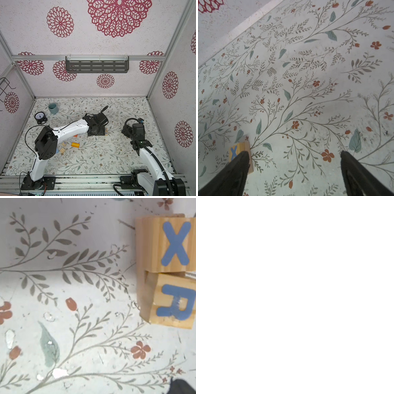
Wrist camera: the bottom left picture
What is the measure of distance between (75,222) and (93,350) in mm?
87

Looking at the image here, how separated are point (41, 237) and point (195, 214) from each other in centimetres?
11.0

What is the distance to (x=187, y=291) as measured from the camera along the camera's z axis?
143 millimetres

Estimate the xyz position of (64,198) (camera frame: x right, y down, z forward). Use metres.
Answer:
(-0.022, -0.059, 0.141)

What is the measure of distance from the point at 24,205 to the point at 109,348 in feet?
0.36

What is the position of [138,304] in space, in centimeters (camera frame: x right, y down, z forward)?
(2.8, 0.4, 17.0)

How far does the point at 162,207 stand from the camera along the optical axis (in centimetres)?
15.6

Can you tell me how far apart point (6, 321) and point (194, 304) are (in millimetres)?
121

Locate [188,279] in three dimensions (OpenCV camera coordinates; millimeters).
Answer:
(54, -10, 141)

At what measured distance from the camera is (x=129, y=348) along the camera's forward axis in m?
0.18

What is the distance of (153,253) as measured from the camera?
5.21 inches

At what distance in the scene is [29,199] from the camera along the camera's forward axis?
0.14 m

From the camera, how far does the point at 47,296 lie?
155mm

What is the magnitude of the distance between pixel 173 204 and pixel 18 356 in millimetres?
146

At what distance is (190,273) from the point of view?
0.17 meters

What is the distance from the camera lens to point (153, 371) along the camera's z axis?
18.8 cm

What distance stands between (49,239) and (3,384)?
0.10 metres

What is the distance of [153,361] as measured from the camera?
186mm
